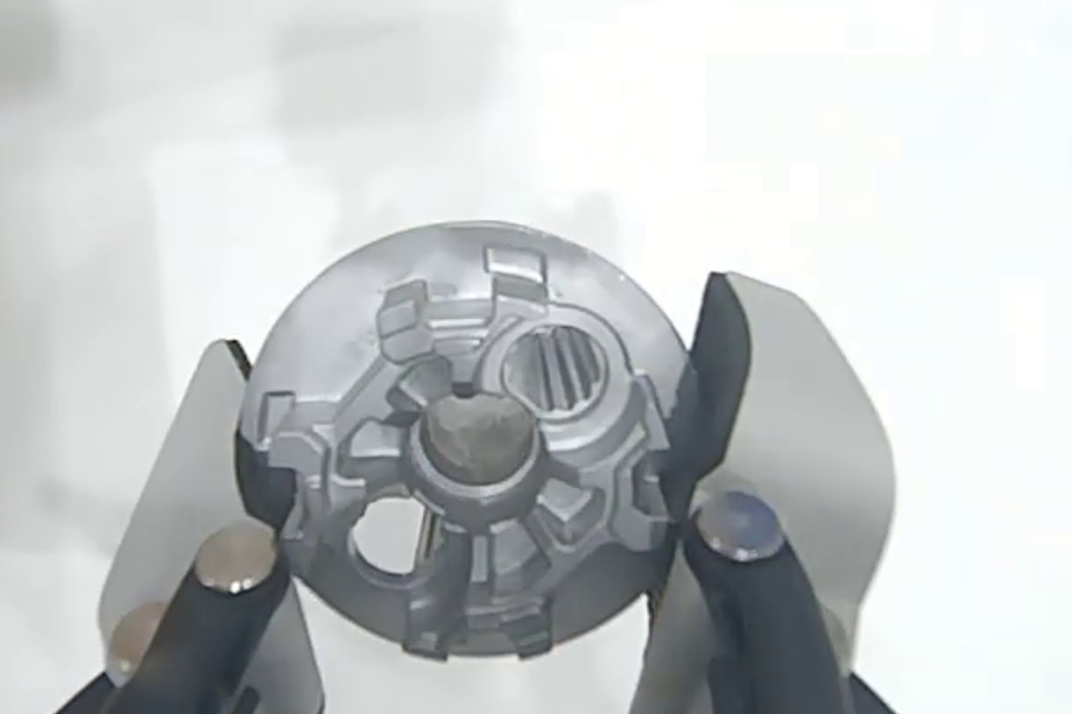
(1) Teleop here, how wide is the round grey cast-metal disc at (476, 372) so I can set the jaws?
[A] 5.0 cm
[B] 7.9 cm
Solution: [A]
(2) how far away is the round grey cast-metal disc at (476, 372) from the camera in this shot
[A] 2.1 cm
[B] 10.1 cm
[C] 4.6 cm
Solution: [B]
